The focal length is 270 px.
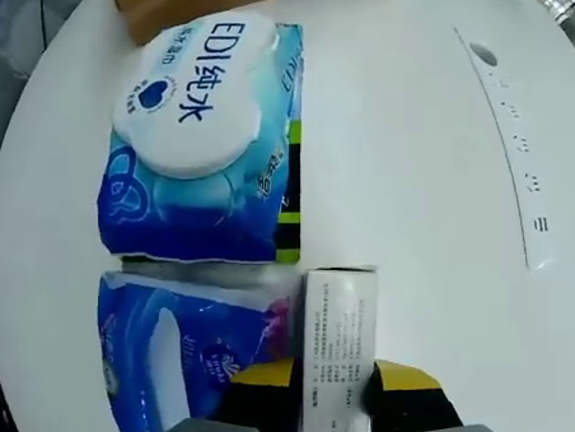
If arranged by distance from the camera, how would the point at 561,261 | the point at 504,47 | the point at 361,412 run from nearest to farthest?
the point at 361,412 → the point at 561,261 → the point at 504,47

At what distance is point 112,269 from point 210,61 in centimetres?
13.7

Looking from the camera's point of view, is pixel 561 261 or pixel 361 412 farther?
pixel 561 261

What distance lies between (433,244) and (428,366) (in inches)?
3.39

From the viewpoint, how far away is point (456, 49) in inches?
8.43

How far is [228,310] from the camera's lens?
10.0cm

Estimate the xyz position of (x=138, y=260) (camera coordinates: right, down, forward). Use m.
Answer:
(-0.096, 0.025, 0.150)

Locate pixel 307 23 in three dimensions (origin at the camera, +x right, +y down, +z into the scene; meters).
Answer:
(0.009, -0.180, 0.205)

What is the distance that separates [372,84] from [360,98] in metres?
0.02

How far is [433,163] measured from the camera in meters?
0.18

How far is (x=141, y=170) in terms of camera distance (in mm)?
101

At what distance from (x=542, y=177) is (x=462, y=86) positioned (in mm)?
130

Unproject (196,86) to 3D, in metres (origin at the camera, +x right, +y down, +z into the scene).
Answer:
(-0.042, -0.057, 0.104)

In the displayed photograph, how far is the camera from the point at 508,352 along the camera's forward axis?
14.4 cm

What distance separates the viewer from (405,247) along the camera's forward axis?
0.16 m

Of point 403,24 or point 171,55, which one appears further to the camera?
point 403,24

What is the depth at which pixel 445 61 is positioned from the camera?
0.676 ft

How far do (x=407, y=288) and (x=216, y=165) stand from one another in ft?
0.44

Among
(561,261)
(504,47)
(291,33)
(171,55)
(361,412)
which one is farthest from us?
(504,47)

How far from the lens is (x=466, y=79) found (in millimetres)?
202

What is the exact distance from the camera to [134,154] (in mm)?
101

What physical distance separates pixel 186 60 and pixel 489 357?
0.910 feet

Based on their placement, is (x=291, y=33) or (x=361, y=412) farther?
(x=291, y=33)
